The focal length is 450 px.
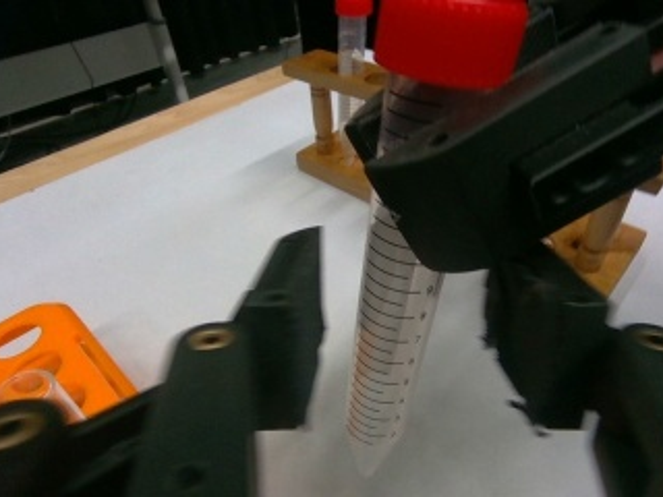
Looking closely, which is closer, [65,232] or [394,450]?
[394,450]

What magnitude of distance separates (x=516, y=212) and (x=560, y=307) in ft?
0.05

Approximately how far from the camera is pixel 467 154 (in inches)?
2.32

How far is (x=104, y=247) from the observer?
312mm

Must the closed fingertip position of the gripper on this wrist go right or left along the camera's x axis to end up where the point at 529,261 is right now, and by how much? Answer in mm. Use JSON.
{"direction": "right", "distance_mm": 18}

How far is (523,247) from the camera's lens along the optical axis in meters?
0.07

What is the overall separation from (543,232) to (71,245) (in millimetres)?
324

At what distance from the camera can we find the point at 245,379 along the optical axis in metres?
0.06

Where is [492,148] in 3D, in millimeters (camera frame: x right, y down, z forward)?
(22, -14, 59)

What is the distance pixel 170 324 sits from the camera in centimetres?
25.6

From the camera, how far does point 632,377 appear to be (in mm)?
59

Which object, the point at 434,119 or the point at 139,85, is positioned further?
the point at 139,85

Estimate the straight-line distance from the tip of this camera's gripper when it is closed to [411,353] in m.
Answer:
0.02

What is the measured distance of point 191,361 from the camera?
66 millimetres

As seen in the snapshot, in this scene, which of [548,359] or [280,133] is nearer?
[548,359]

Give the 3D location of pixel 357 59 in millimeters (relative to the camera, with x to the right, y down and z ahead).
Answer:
(17, -119, 282)

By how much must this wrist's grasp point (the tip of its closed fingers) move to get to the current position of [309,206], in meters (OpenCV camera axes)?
(-0.033, -0.038, 0.215)

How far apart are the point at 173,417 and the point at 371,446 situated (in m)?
0.09

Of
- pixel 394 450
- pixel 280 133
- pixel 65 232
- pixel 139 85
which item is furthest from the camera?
pixel 139 85

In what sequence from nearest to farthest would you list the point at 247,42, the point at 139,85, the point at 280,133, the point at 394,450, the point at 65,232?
1. the point at 394,450
2. the point at 65,232
3. the point at 280,133
4. the point at 139,85
5. the point at 247,42

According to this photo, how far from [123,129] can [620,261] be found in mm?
477

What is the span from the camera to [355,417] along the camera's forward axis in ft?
0.43

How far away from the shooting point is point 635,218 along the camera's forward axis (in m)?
0.29

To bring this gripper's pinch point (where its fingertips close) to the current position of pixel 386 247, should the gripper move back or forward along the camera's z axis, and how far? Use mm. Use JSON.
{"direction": "back", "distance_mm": 21}

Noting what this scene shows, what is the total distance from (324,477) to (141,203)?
0.25 m

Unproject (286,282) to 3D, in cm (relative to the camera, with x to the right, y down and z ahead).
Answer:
(-0.8, 0.6, 8.3)

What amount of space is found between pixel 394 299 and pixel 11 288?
0.28 meters
